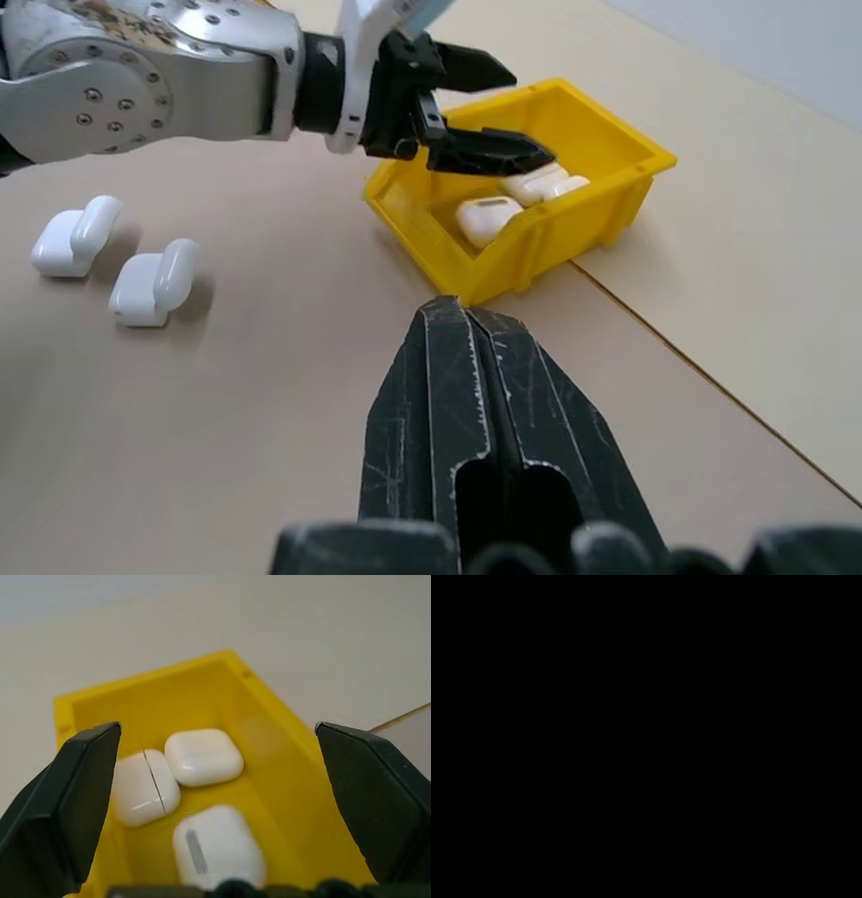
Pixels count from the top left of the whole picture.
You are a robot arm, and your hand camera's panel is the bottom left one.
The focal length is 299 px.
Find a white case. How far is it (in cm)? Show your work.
Position in the image: (218, 846)
Edge pixels: (174, 849), (257, 844)
Size in pixels = sqrt((257 - 174)^2 + (849 - 844)^2) = 83 px
True size ≈ 4.4 cm
Depth = focal length * true size / size in pixels = 299 * 4.4 / 83 = 15.9 cm
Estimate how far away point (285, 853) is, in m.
0.162
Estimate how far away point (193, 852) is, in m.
0.150
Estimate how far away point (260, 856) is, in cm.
15.0
